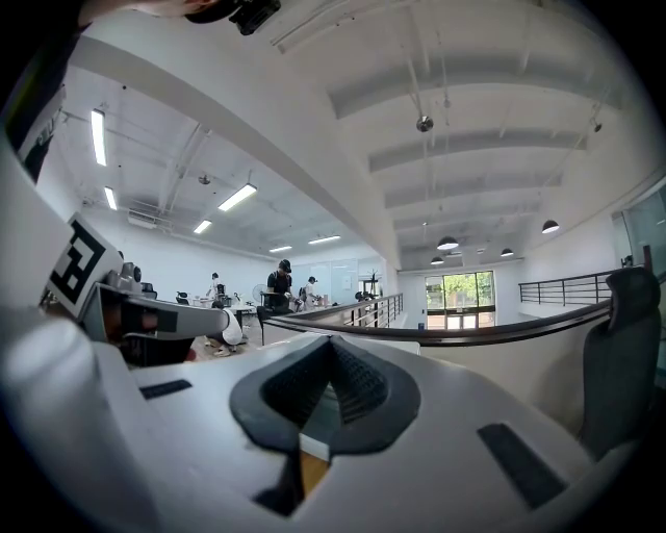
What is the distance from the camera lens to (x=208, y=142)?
1.79 metres

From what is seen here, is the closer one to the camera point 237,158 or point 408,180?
point 237,158

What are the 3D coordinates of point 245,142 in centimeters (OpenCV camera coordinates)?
(-58.3, -79.0, 82.6)

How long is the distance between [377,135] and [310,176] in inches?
75.62

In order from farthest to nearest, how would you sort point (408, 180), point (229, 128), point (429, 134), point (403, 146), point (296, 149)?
point (408, 180) → point (403, 146) → point (429, 134) → point (296, 149) → point (229, 128)

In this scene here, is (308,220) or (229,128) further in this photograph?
(308,220)

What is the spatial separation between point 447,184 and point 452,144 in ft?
3.98

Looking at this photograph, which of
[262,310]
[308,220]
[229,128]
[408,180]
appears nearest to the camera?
[229,128]

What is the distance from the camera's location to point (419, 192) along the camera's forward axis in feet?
11.28

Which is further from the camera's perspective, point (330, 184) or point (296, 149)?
point (330, 184)

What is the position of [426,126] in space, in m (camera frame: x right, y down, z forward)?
(1.015, -1.438, 1.230)

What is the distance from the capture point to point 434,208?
376.2cm

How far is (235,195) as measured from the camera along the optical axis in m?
2.44

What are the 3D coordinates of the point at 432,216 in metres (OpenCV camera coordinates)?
(2.970, -1.294, 4.092)

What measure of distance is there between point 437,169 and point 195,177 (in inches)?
200.60

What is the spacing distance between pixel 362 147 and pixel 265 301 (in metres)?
2.91

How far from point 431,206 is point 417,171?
132.0 centimetres

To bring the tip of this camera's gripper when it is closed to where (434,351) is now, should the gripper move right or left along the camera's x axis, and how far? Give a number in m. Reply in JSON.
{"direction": "right", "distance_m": 0.357}

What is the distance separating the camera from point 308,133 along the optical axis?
126.0 cm

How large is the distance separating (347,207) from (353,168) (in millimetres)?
875

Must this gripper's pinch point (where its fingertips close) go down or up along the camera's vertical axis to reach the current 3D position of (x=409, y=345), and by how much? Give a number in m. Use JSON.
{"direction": "down", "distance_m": 0.201}

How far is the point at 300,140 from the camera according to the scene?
1.14 meters

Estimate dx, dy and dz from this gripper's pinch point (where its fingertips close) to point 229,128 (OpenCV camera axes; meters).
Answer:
(-0.628, -0.866, 0.587)

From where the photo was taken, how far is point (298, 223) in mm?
4998

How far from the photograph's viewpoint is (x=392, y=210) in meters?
4.05

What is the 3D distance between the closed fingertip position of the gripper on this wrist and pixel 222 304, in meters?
3.27

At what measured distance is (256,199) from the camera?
3622 millimetres
